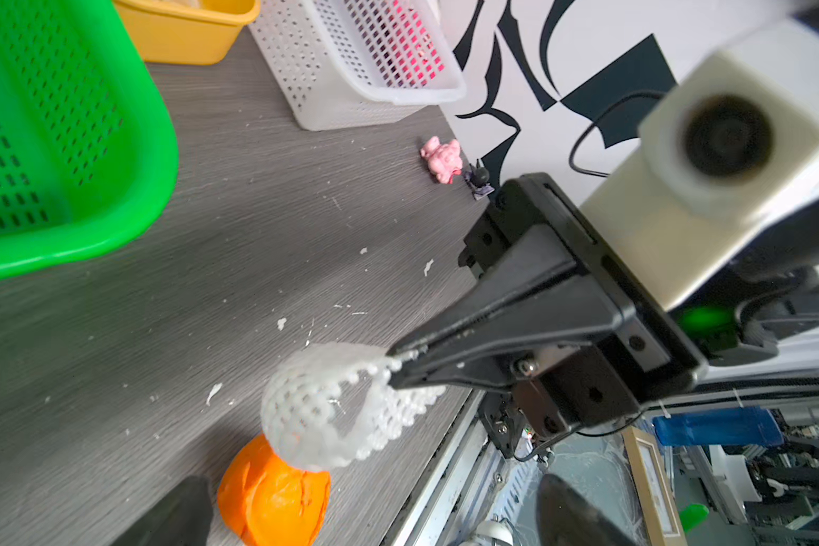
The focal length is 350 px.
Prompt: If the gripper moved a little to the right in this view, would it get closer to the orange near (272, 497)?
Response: no

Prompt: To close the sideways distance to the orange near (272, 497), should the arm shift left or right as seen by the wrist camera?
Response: left

